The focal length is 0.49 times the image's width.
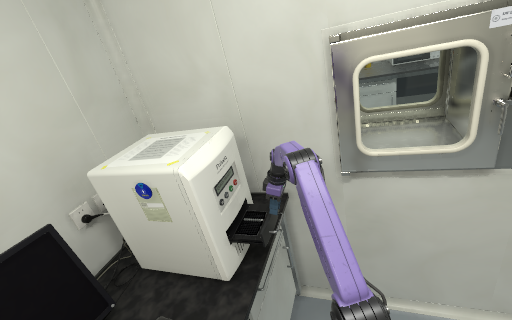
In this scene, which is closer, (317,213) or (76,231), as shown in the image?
(317,213)

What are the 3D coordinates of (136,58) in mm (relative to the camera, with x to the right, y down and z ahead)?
(-589, -500, 1275)

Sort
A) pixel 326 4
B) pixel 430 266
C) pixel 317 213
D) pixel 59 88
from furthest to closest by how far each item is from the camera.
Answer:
pixel 430 266 → pixel 59 88 → pixel 326 4 → pixel 317 213

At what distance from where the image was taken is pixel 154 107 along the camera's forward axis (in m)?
1.39

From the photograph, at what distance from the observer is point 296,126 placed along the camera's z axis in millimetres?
1186

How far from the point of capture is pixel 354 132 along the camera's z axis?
1076 millimetres

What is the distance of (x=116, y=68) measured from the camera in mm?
1300

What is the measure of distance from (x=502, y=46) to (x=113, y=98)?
60.87 inches

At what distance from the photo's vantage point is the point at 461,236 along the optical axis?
119.7 centimetres

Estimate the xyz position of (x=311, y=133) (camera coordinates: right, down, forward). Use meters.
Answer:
(0.253, -0.121, 1.180)

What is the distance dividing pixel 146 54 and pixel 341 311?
1.30m

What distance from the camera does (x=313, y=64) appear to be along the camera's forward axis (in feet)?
3.40

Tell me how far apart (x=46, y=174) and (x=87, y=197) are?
0.627 feet

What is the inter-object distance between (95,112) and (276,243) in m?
1.07

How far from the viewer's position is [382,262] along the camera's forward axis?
1.42 metres

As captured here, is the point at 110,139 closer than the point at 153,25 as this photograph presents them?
No

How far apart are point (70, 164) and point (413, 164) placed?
142.0 cm

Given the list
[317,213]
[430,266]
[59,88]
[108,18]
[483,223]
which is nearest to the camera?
[317,213]

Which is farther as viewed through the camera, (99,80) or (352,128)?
(99,80)

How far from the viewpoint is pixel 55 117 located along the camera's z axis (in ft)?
3.39

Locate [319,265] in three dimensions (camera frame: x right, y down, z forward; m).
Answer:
(0.388, 0.645, 1.582)

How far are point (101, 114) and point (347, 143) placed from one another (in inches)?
44.61

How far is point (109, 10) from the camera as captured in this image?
1.20 m
